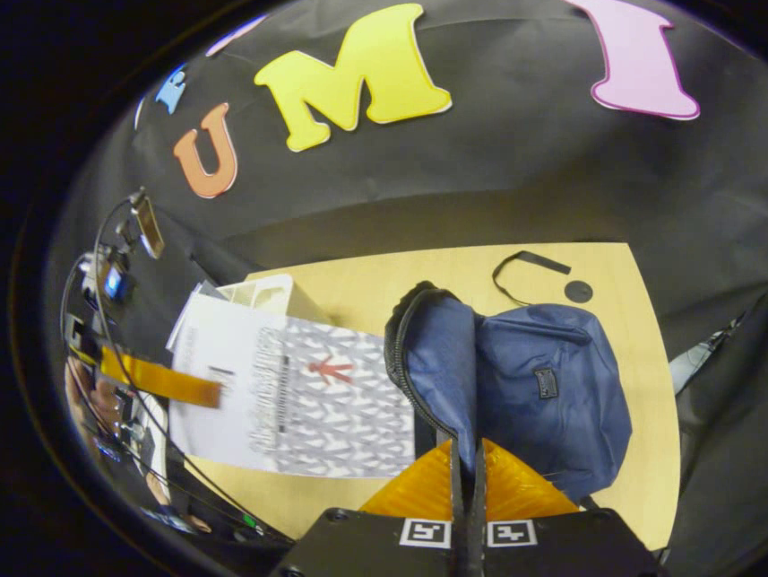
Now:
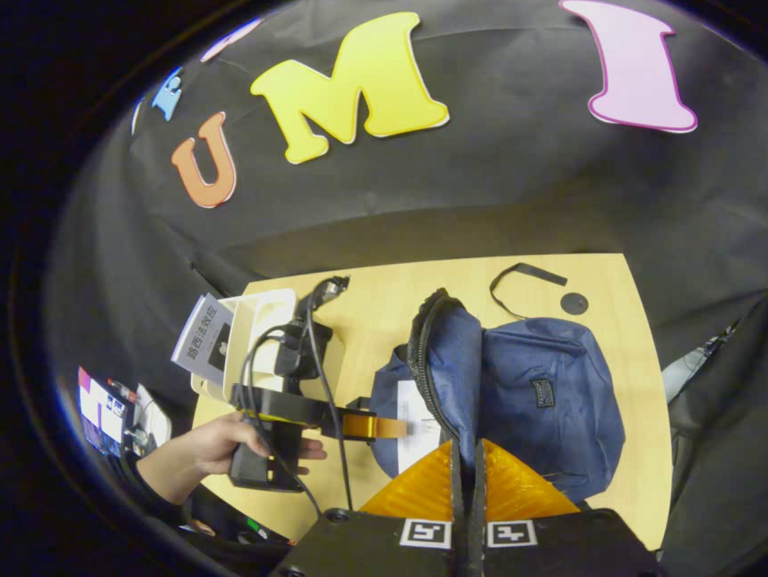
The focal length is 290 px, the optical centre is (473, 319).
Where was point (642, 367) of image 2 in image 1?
[648, 357]
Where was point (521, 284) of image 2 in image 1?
[524, 272]
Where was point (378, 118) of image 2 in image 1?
[380, 105]
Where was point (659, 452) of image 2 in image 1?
[666, 446]
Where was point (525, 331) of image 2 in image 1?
[527, 319]
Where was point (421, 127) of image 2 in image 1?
[423, 114]
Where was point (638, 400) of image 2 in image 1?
[644, 392]
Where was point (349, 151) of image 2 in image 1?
[351, 138]
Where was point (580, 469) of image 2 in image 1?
[585, 464]
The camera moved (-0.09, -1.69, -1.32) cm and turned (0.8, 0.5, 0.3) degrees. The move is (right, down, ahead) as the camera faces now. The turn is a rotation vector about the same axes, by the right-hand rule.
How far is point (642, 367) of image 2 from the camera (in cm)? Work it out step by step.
In image 1: (648, 357)
Lens distortion: too large to triangulate
Depth by eye ≈ 43.4 cm
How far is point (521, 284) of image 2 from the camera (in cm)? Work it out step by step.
In image 1: (524, 272)
Lens distortion: small
With the camera's turn undone = (524, 272) rotated by (-0.8, -0.5, -0.3) degrees = (521, 276)
Shift in y = 276 - 284 = -8 px, too small to triangulate
Depth by eye ≈ 57.8 cm
